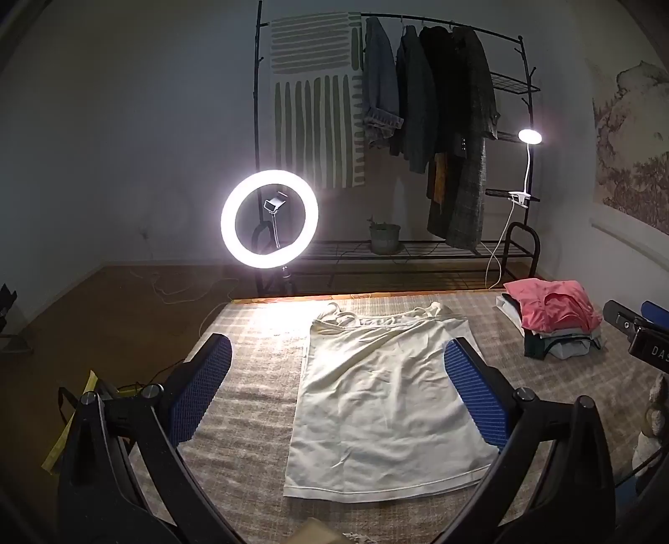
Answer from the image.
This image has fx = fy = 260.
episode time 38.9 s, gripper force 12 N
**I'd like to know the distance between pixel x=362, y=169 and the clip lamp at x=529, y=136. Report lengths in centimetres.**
78.6

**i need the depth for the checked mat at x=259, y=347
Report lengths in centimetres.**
50.8

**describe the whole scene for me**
A dim room with a checked cloth spread over a work surface, holding a white garment laid flat and a pile of folded clothes off to the right. Behind it, a black rack holds hanging clothes, a striped cloth and a small pot, with a glowing ring light in front. Black gripper fingers with blue textured pads reach in from the bottom.

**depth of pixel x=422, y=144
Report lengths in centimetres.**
82.8

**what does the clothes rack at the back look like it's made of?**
Black metal, probably tubing and wire

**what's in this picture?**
A white top laid flat on a plaid-covered surface between two gripper fingers, with a clothes rack and lit lamps behind it.

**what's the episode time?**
38.9 s

